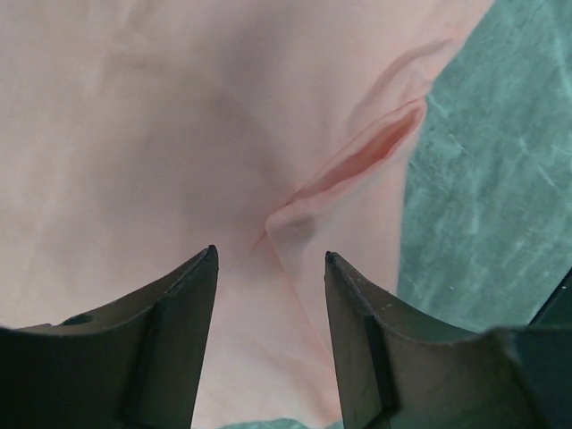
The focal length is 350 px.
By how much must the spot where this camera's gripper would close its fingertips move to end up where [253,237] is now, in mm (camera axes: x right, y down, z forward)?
(-10, -7, 27)

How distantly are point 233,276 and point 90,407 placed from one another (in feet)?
0.399

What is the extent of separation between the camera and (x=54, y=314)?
0.548ft

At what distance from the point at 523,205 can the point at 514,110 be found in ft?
0.193

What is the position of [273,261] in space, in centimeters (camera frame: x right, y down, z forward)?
(-0.6, 2.3, 18.4)

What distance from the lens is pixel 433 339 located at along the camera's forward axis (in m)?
0.062

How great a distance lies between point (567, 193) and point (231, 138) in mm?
207

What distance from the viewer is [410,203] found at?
19.0 cm

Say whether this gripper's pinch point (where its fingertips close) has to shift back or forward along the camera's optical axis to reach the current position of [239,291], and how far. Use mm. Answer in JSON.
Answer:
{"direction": "forward", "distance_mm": 36}

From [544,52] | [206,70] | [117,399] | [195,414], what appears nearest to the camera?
[117,399]

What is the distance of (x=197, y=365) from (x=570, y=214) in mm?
240

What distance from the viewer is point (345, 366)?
103 millimetres

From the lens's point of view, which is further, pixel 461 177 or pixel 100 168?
pixel 461 177

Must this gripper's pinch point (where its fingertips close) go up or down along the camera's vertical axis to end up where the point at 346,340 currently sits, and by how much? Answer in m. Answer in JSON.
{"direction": "down", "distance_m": 0.018}

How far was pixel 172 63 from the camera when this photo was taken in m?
0.143

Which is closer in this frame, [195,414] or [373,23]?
[373,23]

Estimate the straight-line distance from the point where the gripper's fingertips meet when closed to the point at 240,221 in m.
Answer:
0.032

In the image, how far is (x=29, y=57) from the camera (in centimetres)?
13.2

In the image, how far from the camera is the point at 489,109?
18.2cm

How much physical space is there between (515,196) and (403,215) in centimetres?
7.3

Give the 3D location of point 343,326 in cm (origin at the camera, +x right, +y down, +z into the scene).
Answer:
(1.8, 3.3, 10.6)

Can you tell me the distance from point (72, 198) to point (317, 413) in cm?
19.6

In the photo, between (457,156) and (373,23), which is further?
(457,156)

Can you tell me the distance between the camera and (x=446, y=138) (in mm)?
182

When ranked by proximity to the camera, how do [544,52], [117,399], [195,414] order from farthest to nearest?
[195,414] → [544,52] → [117,399]

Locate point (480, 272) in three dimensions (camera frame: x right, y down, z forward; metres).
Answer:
(0.124, 0.035, 0.219)

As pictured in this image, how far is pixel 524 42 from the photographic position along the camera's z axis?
17.4cm
